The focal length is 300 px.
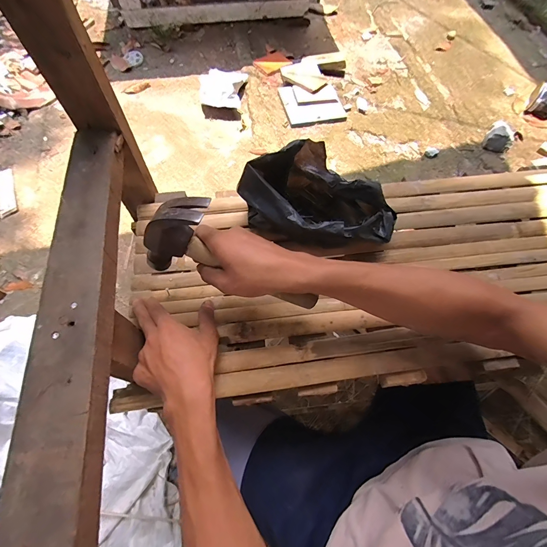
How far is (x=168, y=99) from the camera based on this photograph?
1356 millimetres

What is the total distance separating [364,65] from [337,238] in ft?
4.954

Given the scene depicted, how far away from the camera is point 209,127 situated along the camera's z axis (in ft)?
4.199

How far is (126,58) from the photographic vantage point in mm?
1454

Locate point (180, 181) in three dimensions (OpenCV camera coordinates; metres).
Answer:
(-0.349, -0.344, 1.141)

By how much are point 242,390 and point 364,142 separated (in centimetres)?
119.3

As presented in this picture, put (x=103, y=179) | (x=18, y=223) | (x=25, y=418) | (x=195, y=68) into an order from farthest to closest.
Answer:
(x=195, y=68) → (x=18, y=223) → (x=103, y=179) → (x=25, y=418)

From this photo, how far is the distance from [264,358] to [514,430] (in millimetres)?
821

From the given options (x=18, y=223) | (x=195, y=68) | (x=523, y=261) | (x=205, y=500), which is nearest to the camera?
(x=205, y=500)

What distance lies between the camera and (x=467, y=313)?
32.0 cm

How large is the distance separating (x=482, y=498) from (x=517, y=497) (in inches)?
1.70

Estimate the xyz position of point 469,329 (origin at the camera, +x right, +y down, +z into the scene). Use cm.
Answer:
(21.1, 6.0, 32.6)

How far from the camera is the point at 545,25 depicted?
1.695m

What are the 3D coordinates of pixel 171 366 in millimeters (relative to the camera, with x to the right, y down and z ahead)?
(-113, 103, 339)

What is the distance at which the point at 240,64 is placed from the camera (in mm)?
1449

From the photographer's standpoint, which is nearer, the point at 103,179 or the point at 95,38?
the point at 103,179

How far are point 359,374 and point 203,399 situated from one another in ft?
0.667

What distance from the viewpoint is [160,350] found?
35.4 centimetres

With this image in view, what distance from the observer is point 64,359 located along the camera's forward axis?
255 mm

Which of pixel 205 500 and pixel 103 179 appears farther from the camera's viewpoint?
pixel 103 179

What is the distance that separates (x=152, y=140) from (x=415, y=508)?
1.324 meters

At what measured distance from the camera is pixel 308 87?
4.359 ft
